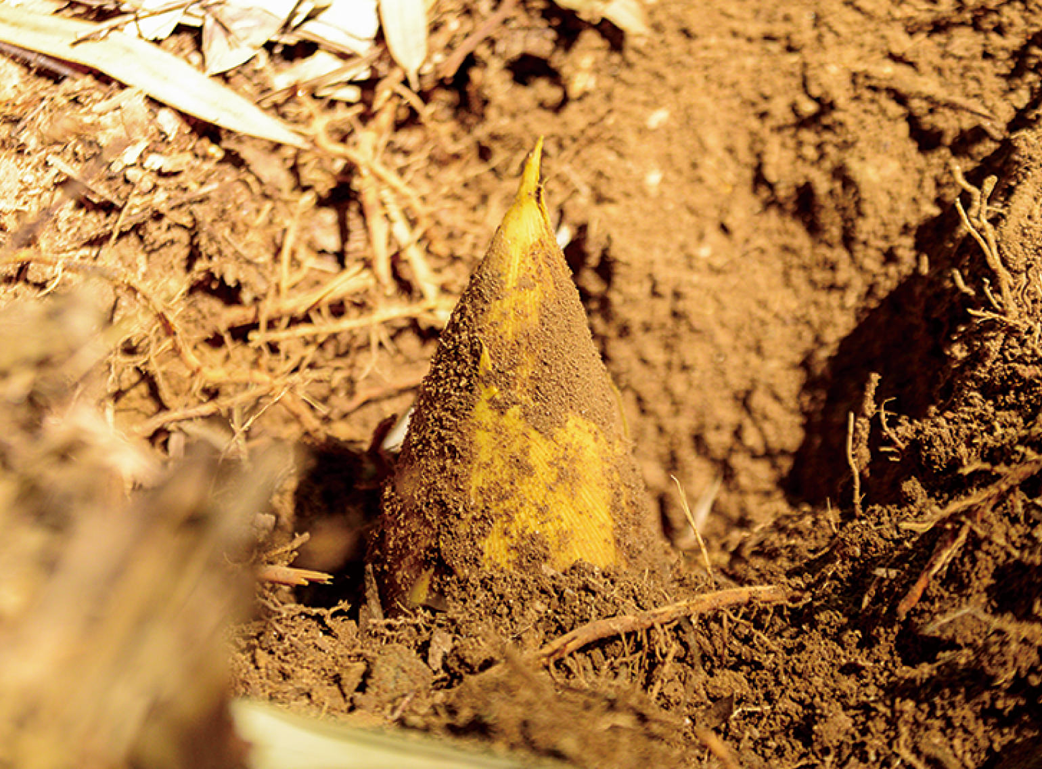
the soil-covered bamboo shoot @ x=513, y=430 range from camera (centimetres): 33.7
